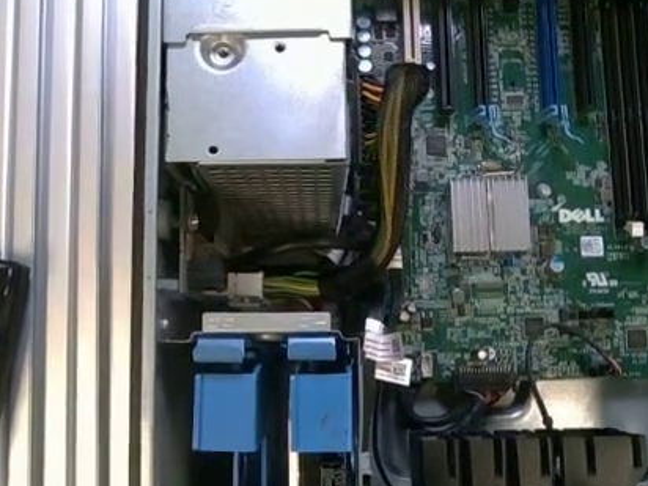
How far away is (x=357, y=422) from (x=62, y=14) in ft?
1.101

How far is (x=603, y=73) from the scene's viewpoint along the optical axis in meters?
0.369

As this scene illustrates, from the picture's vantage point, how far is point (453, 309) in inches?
13.62

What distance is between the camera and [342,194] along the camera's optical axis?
0.257 meters

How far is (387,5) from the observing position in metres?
0.371

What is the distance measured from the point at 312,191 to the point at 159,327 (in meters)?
0.085

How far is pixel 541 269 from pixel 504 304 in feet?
0.097

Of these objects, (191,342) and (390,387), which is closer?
(191,342)

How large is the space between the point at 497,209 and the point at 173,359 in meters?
0.209

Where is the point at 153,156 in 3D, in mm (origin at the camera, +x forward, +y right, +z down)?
(207, -57, -29)

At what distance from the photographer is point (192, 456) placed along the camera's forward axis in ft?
0.745

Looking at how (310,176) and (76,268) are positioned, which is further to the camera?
(76,268)

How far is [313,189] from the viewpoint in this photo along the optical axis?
0.814 ft

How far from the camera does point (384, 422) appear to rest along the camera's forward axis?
343mm

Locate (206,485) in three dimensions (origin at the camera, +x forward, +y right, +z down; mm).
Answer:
(231, -45, 93)

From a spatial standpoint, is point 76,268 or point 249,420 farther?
point 76,268

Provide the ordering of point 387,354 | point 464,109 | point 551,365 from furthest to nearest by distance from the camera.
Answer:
point 464,109 → point 551,365 → point 387,354

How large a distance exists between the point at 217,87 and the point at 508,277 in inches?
8.18

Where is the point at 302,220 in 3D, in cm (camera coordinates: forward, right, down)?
(30.8, -1.1, -1.1)

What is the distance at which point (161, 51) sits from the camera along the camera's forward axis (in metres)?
0.217

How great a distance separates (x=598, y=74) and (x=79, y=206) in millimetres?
322

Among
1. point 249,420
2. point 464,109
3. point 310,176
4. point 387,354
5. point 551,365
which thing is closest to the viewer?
point 249,420

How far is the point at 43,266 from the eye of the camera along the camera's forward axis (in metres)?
0.374
